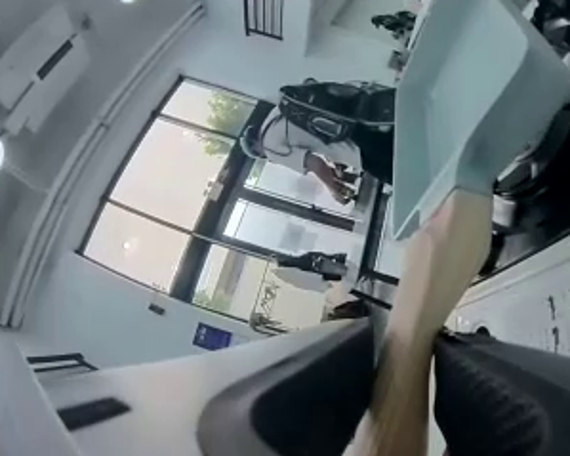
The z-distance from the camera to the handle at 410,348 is 9.4 centimeters.
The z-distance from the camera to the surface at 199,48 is 529.8 centimeters.
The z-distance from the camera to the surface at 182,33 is 505.5 centimeters.
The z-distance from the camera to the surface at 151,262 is 444.3 centimeters.
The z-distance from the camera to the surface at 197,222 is 459.7 centimeters.
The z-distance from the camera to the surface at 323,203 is 457.7 centimeters.
